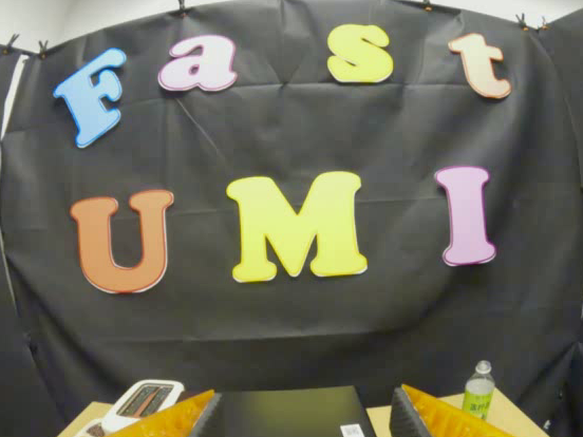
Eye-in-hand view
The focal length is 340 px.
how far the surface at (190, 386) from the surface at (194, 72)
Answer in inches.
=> about 41.2 inches
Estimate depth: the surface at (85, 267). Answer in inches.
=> about 32.9 inches
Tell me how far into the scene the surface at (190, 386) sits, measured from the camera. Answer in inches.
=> about 31.2 inches
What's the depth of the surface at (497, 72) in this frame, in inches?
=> about 34.6 inches
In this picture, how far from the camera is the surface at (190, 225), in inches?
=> about 34.3 inches
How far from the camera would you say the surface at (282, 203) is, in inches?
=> about 34.9 inches
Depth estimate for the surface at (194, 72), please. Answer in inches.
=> about 36.3 inches
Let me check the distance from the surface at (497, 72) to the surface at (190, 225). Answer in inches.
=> about 43.9 inches
